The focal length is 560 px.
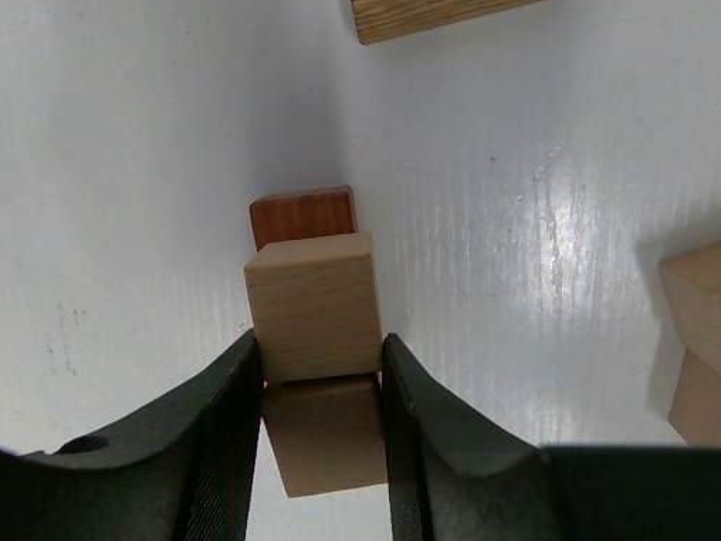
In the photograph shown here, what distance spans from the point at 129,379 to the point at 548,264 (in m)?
0.147

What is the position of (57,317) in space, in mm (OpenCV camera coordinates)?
(-105, 16, 188)

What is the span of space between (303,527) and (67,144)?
6.20 inches

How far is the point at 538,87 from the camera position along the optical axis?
0.160 meters

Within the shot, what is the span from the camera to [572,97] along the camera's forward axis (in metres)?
0.161

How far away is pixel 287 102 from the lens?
0.165m

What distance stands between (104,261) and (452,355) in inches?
4.70

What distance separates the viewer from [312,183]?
171 millimetres

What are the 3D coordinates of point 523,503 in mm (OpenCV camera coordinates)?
(12, 17, 41)

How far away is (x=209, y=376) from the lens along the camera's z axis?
0.108 metres

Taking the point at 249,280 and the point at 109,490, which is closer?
the point at 109,490

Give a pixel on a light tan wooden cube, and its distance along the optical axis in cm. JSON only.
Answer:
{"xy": [312, 305], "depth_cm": 12.8}

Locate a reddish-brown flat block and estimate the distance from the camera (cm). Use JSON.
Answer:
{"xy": [303, 215], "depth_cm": 15.9}

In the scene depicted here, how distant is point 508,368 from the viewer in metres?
0.185

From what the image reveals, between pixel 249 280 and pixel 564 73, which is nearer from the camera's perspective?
pixel 249 280

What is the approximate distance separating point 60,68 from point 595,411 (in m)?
0.203

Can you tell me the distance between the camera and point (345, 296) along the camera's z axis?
5.01 inches

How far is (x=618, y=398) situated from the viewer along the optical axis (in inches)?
7.31

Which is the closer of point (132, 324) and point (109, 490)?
point (109, 490)
